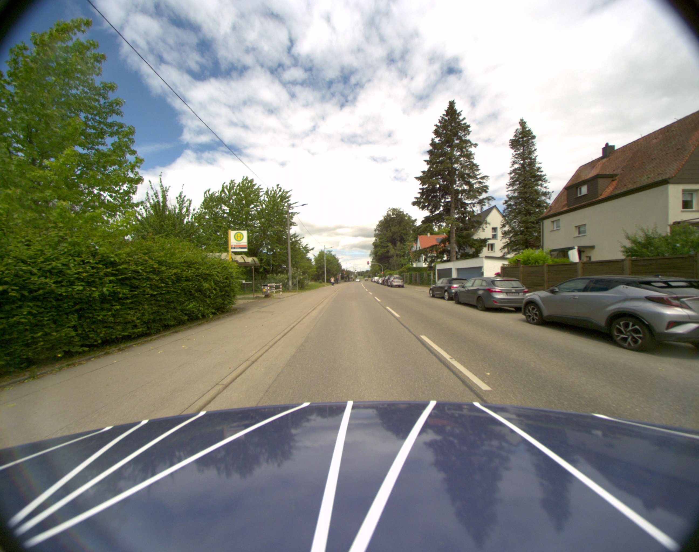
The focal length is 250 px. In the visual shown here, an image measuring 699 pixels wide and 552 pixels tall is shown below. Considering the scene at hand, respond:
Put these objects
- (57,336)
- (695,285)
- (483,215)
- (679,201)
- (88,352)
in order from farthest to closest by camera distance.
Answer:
(483,215) > (679,201) > (695,285) > (88,352) > (57,336)

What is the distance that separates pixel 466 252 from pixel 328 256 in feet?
105

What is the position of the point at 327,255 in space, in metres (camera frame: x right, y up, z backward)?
(-5.69, 5.50, -58.76)

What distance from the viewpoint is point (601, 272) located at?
985 cm

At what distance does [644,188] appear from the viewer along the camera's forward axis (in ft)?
49.9

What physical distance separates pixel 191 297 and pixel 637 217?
25.2 meters

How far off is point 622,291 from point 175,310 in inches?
429

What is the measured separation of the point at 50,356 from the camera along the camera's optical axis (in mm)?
4160

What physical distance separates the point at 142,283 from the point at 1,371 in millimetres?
2607

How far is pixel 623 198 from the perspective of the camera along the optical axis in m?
16.5

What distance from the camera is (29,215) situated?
4.69 metres

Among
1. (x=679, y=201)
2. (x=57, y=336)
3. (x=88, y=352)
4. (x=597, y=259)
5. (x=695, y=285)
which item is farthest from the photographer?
(x=597, y=259)

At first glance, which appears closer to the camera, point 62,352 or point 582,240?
point 62,352

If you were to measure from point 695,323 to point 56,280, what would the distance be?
11.2 metres

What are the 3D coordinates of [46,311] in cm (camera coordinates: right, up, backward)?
(-499, -54, -402)

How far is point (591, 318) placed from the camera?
18.9 ft

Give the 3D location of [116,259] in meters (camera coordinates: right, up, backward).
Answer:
(-5.25, 0.43, -5.50)

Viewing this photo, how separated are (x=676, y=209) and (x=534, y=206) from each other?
14908mm

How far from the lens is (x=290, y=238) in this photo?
24.9 meters

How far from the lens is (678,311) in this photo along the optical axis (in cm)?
444

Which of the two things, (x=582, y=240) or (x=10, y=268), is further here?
(x=582, y=240)

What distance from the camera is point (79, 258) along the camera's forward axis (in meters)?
4.65

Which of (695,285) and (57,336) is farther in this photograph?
(695,285)
